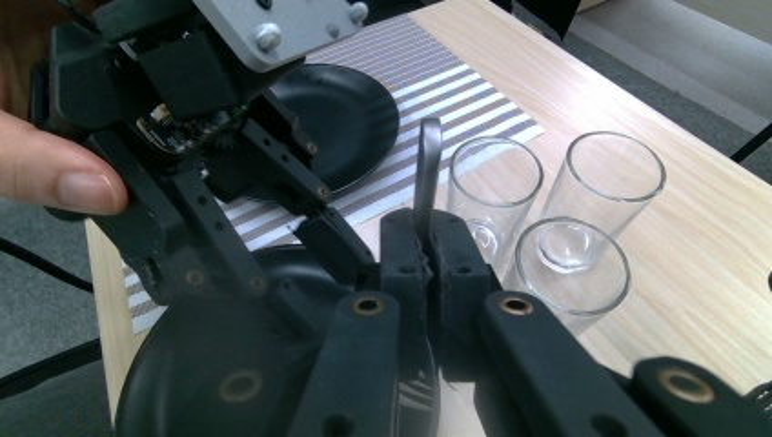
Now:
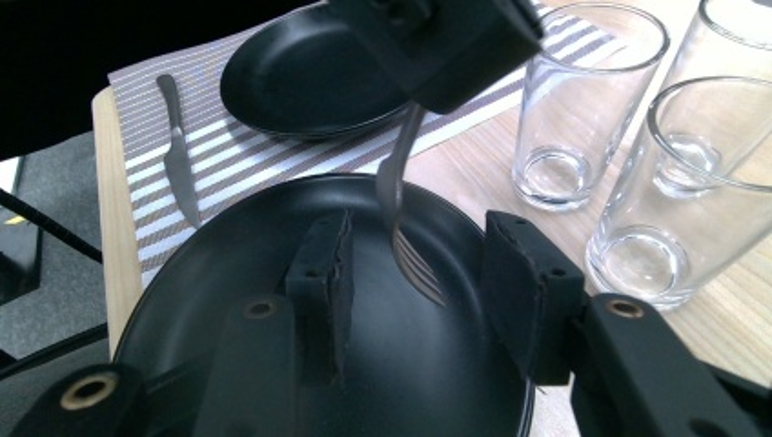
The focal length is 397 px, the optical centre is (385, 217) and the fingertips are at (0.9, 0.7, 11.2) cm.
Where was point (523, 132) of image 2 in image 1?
[454, 205]
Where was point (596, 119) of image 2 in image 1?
[510, 199]
